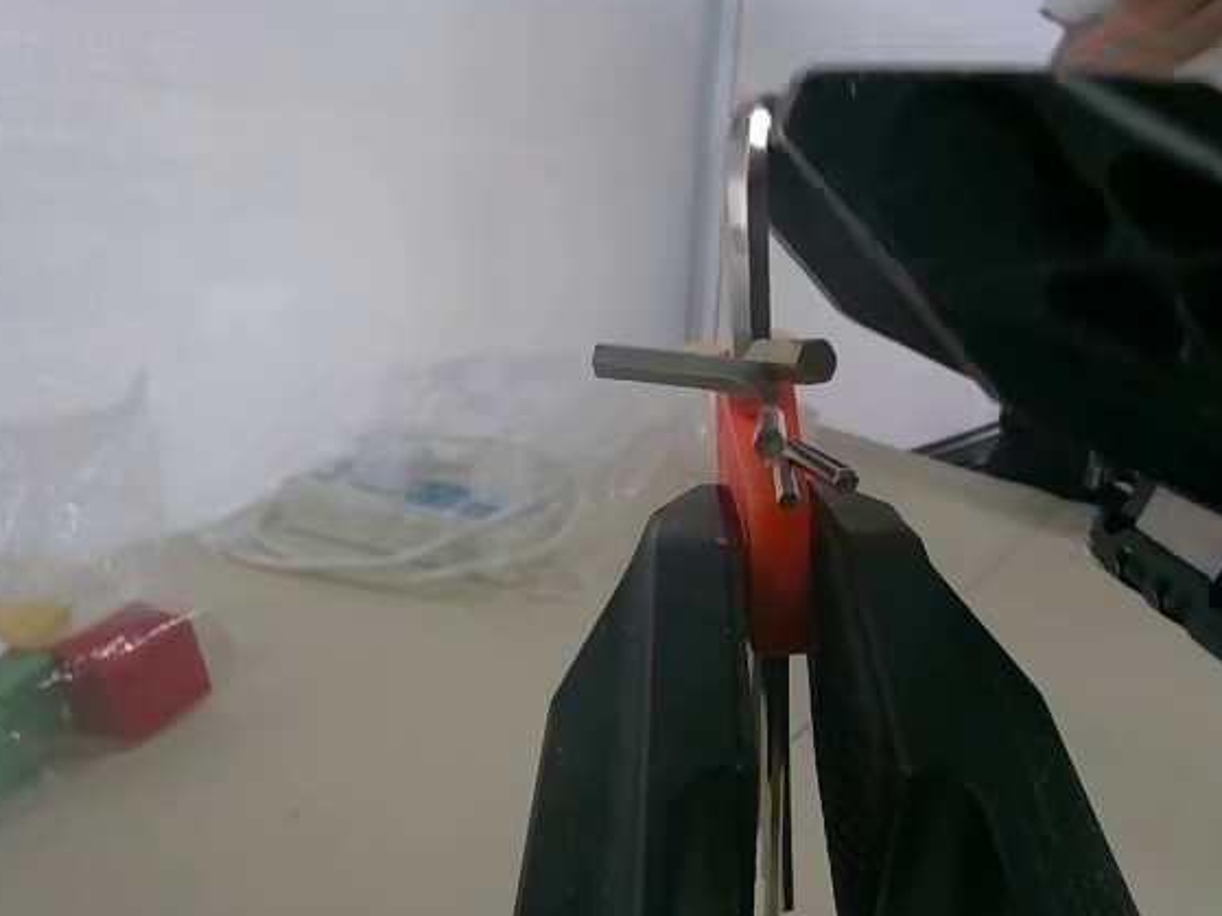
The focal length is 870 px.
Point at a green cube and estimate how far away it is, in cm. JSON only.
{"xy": [12, 724], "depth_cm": 34.0}
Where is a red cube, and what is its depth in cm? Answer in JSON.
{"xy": [136, 670], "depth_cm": 36.8}
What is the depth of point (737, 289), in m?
0.09
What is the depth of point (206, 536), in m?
0.54
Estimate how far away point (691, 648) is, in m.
0.07
